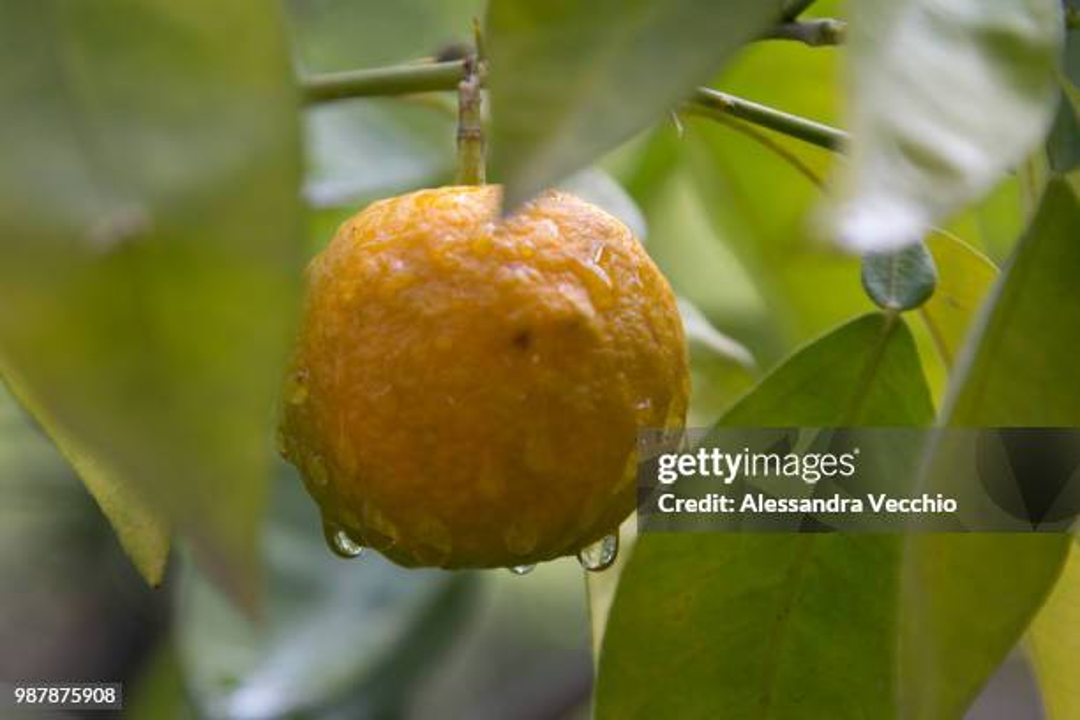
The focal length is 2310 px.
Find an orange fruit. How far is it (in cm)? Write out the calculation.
Location: (479, 376)
Opposite edges: (306, 482), (659, 270)
Size in the image = sqrt((659 - 306)^2 + (482 - 270)^2) = 412 px
Actual size ≈ 7.0 cm
Distance from the camera = focal length * actual size / size in the image = 2310 * 7.0 / 412 = 39.2 cm
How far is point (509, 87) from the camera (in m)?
0.317
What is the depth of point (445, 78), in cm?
43.7
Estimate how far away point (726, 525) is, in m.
0.441
